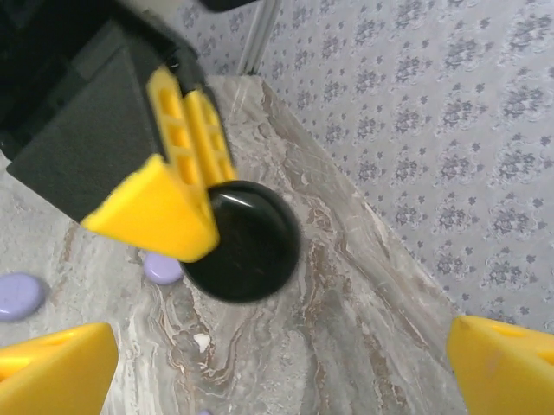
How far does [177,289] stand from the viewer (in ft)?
1.387

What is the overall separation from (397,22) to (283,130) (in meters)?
0.291

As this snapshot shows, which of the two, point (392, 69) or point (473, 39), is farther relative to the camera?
point (392, 69)

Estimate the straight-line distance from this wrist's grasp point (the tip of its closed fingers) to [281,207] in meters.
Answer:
0.045

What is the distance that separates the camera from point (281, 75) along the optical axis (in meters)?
0.815

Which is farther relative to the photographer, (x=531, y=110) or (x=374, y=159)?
(x=374, y=159)

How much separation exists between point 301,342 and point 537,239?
37.2 cm

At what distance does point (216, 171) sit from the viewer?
0.435ft

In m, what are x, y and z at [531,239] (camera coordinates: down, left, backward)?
(0.048, -0.370, -0.491)

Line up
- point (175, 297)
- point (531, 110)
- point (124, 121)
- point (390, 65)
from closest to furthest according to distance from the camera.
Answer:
point (124, 121), point (175, 297), point (531, 110), point (390, 65)

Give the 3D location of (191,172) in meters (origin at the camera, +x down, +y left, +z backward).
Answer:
(-0.012, 0.030, -0.116)

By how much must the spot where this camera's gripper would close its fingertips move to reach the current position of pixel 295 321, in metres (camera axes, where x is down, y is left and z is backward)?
(0.118, -0.022, -0.361)

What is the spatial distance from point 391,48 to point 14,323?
66.1cm

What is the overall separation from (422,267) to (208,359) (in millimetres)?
422

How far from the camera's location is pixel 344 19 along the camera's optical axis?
0.647 meters

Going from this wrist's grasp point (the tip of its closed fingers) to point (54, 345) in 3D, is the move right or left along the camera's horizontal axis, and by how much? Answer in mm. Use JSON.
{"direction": "left", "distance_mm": 53}

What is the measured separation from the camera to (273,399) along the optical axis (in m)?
0.383

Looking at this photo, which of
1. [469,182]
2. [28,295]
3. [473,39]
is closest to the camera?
[28,295]

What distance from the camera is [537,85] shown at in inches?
17.59

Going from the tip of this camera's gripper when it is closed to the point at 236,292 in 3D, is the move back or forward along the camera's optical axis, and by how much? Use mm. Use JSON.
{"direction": "forward", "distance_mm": 33}

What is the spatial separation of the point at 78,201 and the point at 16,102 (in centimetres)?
3.8

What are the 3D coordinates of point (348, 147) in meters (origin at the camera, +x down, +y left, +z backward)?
(-0.125, -0.146, -0.709)

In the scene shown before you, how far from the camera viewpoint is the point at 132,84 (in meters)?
0.095

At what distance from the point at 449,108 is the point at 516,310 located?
0.337 metres

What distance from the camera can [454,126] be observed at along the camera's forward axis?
539 mm

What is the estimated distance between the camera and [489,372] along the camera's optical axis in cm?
7.7

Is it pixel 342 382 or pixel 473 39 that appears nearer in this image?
pixel 342 382
